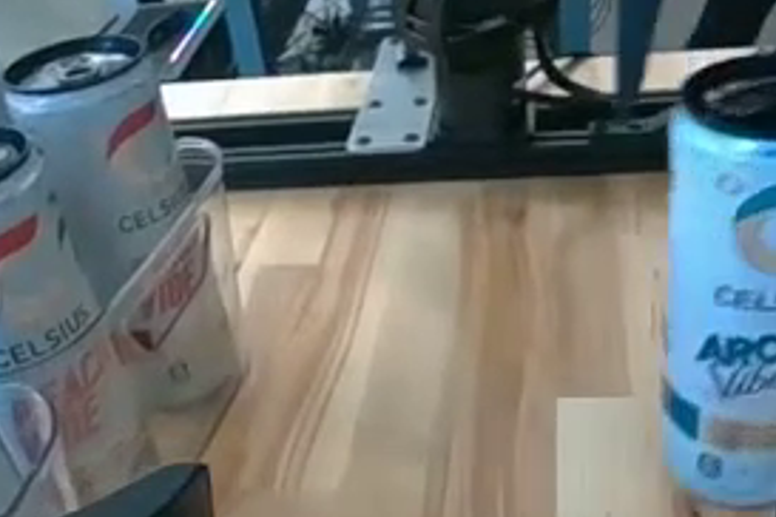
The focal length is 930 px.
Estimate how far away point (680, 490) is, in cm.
35.9
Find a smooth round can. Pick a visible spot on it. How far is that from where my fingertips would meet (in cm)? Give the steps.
Where the fingertips would meet: pixel (510, 511), depth ~ 11.0 cm
Smooth round can: pixel (86, 103), depth ~ 33.8 cm
Forward = object depth - fingertip depth = 33.8 - 11.0 = 22.8 cm
Right of the fingertips ~ -13.4 cm
Down from the fingertips ~ -11.0 cm
Total distance = sqrt(forward**2 + right**2 + down**2) = sqrt(22.8**2 + (-13.4)**2 + (-11.0)**2) = 28.6 cm
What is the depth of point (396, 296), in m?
0.486
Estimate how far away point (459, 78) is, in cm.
54.2
